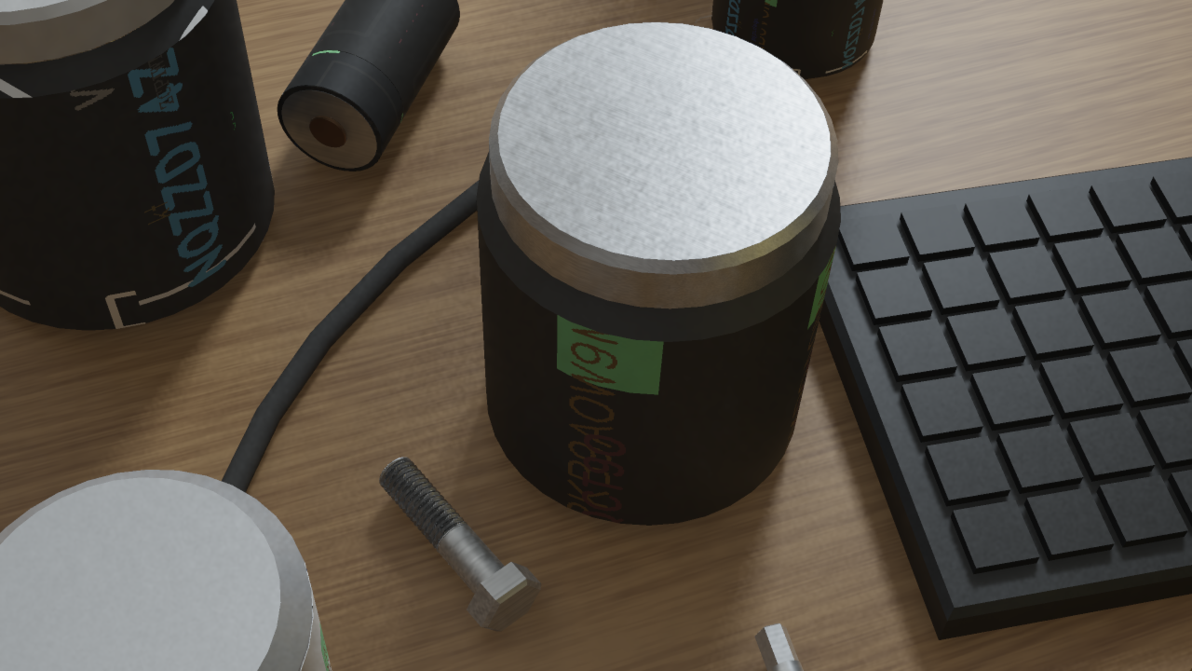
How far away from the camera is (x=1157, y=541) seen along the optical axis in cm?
37.3

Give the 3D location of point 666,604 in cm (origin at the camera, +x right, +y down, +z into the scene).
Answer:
(1.7, 6.5, 37.5)

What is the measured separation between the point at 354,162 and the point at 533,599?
0.153 metres

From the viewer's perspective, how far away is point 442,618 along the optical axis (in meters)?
0.371

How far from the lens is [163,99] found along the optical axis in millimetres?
365

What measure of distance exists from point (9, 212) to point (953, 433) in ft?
0.784

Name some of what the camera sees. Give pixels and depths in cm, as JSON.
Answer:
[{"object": "jar", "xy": [653, 267], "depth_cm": 31.0}, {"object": "battery", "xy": [364, 78], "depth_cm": 43.9}]

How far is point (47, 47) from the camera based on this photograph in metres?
0.342

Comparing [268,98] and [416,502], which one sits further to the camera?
[268,98]

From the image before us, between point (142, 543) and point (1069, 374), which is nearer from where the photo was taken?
point (142, 543)

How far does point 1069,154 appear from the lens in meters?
0.472

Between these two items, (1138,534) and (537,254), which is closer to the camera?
(537,254)

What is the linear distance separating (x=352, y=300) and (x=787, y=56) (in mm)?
157

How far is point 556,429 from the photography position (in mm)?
360

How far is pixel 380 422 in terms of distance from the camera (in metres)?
0.405

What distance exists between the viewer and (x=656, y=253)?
0.310 m

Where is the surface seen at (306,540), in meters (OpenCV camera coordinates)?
(-0.072, 0.051, 0.383)

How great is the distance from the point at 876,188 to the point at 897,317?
6.4 cm
